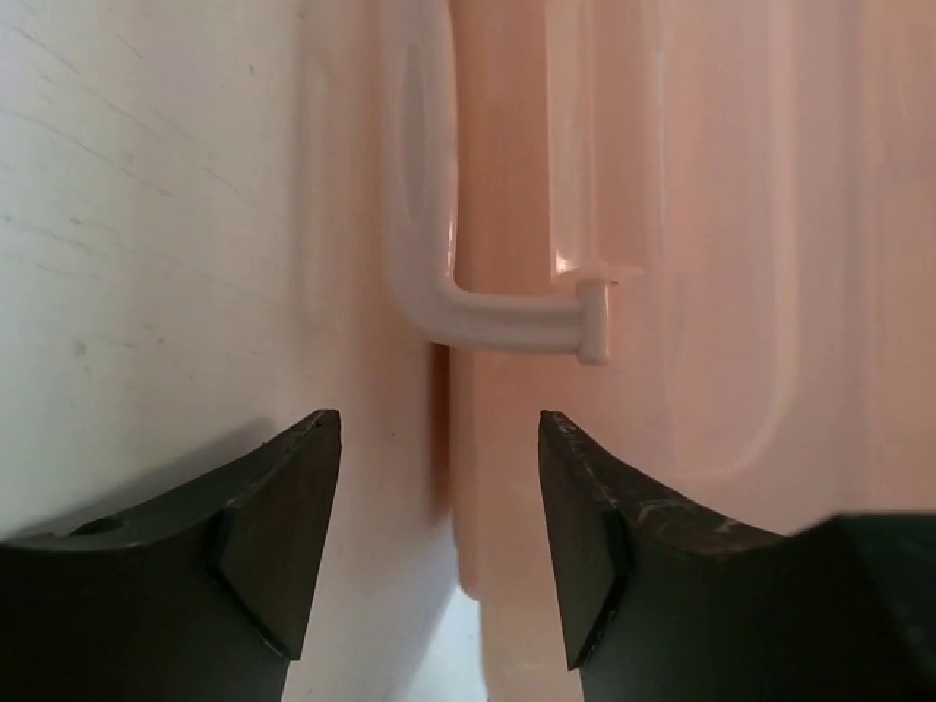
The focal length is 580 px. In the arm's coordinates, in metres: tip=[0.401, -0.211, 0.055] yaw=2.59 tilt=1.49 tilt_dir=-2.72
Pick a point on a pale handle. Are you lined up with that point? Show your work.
Pale handle: pixel (497, 315)
Going straight down, the gripper lands at: (303, 420)
Error right in the image ≈ -0.010 m (measured in the arm's xy plane; from this camera angle, the point appears right of the landing spot)
Error up in the image ≈ 0.026 m
Image right, in the arm's axes = (cos(yaw), sin(yaw)) = (cos(2.59), sin(2.59)) = (-0.852, 0.524)
Image up, in the arm's axes = (-sin(yaw), cos(yaw)) = (-0.524, -0.852)
Move = error right · image right + error up · image up = -0.010 · (-0.852, 0.524) + 0.026 · (-0.524, -0.852) = (-0.005, -0.027) m
Target = tip + move = (0.401, -0.211) + (-0.005, -0.027) = (0.396, -0.238) m
Distance to move = √((-0.005)² + (-0.027)²) = 0.027 m
Lined up (within 0.02 m)? 0.027 ≥ 0.02, so no
